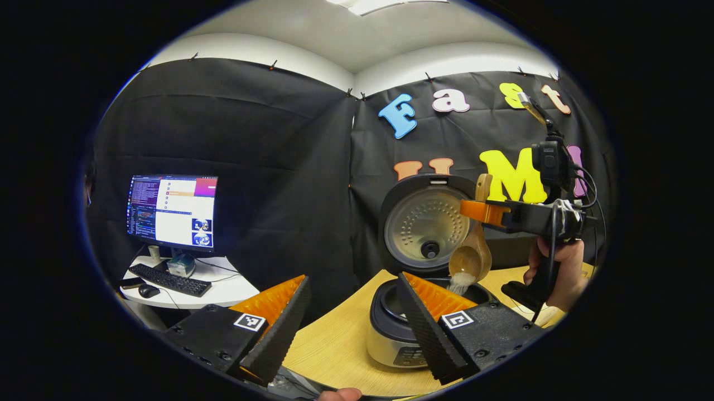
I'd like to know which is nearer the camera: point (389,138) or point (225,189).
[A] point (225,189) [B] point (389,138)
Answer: [A] point (225,189)
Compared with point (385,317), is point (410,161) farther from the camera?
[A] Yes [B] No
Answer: [A] Yes
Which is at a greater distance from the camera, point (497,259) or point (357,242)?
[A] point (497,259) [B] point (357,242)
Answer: [B] point (357,242)
